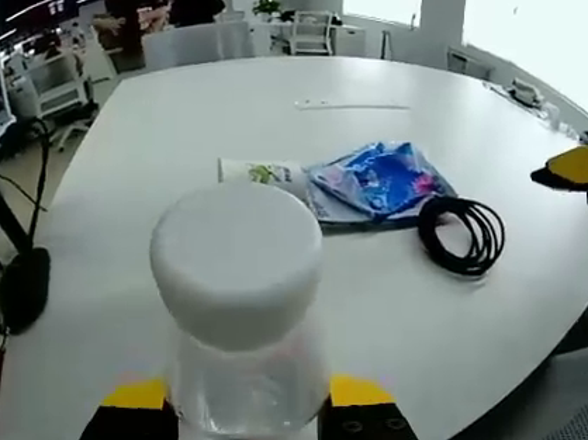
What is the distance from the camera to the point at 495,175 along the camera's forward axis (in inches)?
18.00

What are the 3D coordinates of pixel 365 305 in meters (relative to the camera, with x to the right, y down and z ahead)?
(0.062, 0.071, 0.242)

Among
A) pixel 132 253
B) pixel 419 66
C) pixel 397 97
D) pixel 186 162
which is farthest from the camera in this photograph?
pixel 419 66

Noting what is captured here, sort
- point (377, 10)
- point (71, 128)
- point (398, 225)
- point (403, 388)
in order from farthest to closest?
point (377, 10), point (71, 128), point (398, 225), point (403, 388)

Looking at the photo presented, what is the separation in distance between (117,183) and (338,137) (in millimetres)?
350

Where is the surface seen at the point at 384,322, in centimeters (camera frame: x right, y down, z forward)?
(7.8, 8.3, 23.0)

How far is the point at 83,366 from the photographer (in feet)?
0.564

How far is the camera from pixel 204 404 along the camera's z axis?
0.230 ft

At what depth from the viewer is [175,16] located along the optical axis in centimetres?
206.7

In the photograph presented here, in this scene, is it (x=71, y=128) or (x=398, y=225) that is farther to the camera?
(x=71, y=128)

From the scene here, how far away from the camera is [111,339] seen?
0.195 meters

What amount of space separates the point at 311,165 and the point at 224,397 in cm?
36.0

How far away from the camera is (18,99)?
1.790 meters

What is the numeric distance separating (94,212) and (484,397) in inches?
18.12

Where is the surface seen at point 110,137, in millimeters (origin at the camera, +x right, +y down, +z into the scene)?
(-344, -171, 478)

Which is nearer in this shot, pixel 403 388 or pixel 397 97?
pixel 403 388

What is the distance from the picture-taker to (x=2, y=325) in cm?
16.7

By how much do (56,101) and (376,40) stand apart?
3.729 metres

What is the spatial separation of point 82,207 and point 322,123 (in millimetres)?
418

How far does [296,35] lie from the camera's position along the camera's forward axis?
9.735 feet

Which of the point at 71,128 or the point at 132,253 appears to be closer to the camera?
the point at 132,253

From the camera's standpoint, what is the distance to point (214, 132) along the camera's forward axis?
47.4cm

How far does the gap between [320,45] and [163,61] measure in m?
2.726
